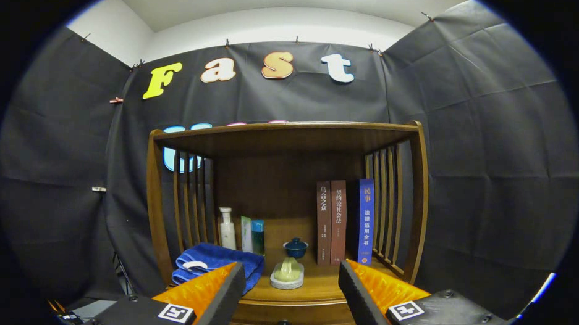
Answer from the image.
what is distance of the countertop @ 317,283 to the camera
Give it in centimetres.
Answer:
37.5 centimetres
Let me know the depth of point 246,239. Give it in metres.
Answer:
0.560 metres
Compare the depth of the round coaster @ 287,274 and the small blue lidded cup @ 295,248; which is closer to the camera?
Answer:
the round coaster
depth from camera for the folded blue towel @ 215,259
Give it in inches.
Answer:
15.6 inches
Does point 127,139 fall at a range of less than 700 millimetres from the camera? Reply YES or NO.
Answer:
NO
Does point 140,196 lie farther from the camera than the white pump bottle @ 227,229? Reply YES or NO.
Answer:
YES
